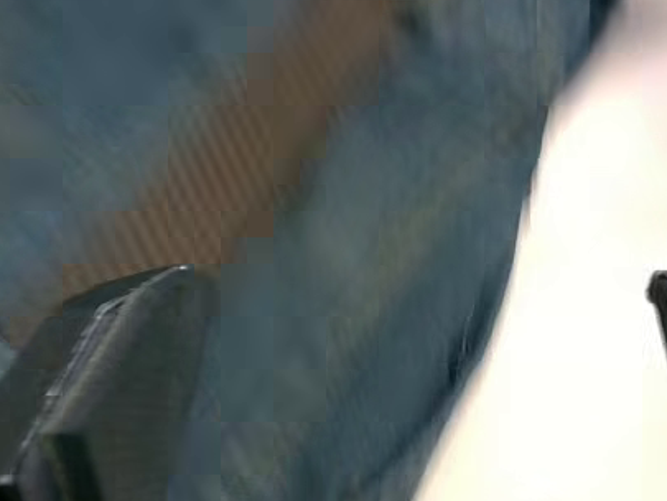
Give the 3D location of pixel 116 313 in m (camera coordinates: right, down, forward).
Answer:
(-0.024, 0.007, 0.074)

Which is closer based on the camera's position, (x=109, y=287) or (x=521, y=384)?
(x=109, y=287)

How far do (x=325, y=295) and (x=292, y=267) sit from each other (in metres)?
0.012

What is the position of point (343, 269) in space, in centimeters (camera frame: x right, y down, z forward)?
(0.3, 0.6, 18.9)

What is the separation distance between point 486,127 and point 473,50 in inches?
1.54

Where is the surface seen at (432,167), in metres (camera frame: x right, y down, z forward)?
(0.033, -0.028, 0.220)

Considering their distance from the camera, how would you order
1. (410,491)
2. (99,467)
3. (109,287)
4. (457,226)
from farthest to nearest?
(457,226)
(410,491)
(109,287)
(99,467)

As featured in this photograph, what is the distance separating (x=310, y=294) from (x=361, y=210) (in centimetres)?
3.5

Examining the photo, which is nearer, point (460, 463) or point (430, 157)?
point (460, 463)

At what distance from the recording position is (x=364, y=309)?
0.606ft

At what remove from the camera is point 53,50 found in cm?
20.0

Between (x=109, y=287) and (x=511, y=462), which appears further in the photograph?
(x=511, y=462)

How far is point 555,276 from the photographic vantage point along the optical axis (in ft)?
0.703

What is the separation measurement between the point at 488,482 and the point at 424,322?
0.048m

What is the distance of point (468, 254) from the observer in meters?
0.206

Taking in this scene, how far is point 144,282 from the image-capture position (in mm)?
83

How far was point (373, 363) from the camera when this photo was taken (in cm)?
17.7

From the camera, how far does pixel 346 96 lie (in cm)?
22.4

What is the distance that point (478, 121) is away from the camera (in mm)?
239

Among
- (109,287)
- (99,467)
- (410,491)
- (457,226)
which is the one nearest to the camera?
(99,467)

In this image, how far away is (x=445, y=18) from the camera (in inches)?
10.29

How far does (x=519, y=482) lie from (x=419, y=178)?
10.0 centimetres

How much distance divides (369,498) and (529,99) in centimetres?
17.0
